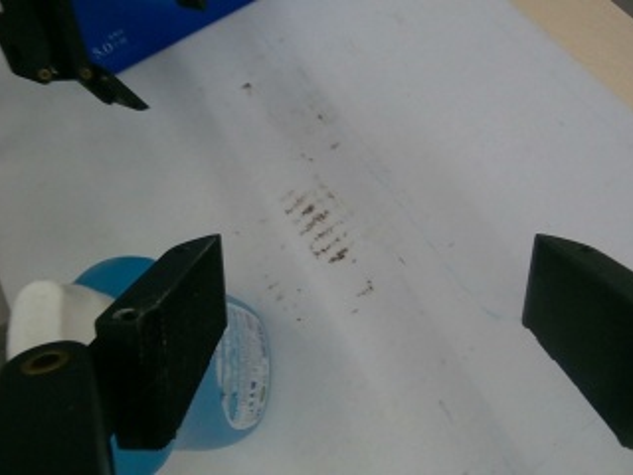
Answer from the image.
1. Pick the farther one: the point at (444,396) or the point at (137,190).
The point at (137,190)
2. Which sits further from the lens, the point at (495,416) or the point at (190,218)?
The point at (190,218)
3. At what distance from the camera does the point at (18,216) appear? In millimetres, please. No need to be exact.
375 millimetres
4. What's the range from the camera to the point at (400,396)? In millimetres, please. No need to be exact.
290 millimetres
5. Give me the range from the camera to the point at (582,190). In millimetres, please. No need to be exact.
320 millimetres
